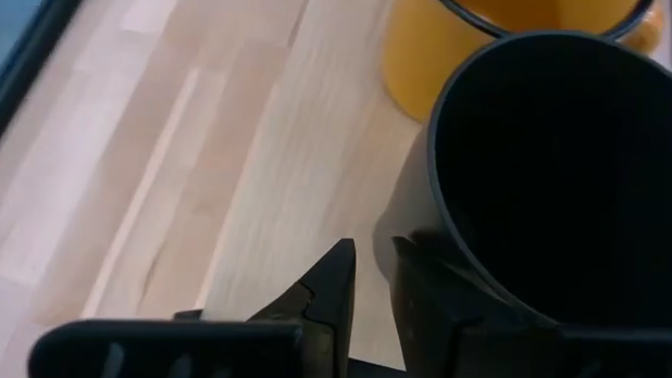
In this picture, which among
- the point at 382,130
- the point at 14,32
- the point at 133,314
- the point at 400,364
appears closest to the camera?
the point at 400,364

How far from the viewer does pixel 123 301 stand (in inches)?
12.58

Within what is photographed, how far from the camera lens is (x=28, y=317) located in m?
0.311

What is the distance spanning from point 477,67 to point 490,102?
0.078ft

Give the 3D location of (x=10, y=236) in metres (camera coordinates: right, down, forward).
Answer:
(-0.305, 0.044, 0.330)

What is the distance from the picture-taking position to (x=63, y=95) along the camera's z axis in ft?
1.230

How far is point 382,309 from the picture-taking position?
7.53 inches

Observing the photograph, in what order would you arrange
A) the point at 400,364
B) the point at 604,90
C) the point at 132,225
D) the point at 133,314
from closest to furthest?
the point at 604,90
the point at 400,364
the point at 133,314
the point at 132,225

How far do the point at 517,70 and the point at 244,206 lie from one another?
0.152 m

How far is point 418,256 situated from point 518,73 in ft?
0.211

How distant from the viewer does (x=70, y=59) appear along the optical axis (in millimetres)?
388

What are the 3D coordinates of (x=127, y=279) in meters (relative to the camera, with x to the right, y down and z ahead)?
(-0.193, 0.084, 0.325)

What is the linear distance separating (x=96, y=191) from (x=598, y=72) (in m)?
0.400

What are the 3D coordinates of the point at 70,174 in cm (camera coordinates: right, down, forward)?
(-26.4, -1.5, 35.0)

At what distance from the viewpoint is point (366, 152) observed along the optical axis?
218mm

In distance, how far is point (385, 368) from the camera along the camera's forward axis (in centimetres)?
16.0

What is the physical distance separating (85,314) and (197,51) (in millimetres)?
289

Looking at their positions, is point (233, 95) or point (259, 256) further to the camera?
point (233, 95)

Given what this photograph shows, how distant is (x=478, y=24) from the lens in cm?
13.9

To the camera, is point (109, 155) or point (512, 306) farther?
point (109, 155)

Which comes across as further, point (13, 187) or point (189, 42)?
point (189, 42)

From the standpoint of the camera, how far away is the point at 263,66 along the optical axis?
0.399 m

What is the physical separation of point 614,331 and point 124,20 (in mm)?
505
